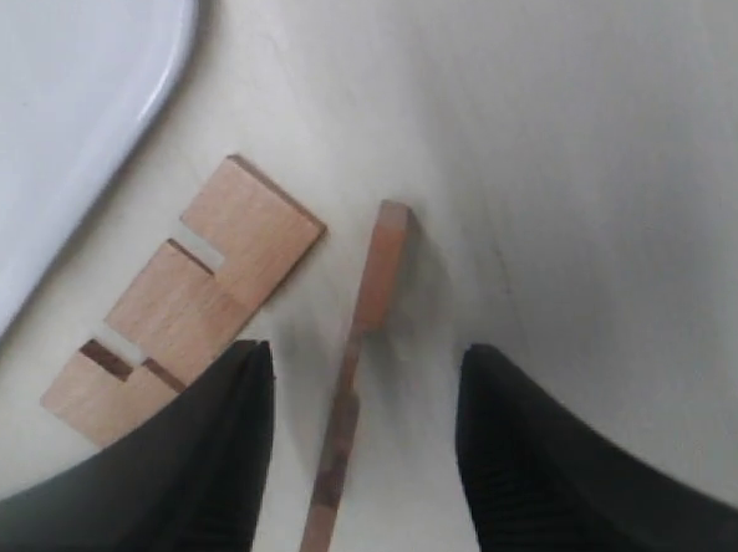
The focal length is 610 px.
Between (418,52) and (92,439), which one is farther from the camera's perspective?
(92,439)

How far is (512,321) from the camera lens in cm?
13.3

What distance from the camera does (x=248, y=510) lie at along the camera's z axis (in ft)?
0.34

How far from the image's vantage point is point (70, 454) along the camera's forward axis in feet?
0.50

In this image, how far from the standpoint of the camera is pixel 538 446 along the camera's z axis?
80mm

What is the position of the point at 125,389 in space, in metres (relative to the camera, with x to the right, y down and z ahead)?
(-0.056, 0.026, 0.144)

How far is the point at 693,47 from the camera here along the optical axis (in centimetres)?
11.4

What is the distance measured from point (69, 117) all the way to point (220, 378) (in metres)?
0.07

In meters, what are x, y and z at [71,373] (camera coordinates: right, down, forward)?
(-0.069, 0.022, 0.144)

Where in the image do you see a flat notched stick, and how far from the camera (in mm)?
(189,313), 139 mm

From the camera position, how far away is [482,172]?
0.12 metres

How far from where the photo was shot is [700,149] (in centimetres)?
11.9

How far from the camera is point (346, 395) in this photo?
0.14 m

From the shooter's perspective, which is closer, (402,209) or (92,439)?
(402,209)

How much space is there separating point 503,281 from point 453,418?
3.4 cm

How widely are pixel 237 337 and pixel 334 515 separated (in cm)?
4.8

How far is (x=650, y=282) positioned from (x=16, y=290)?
13.6 centimetres
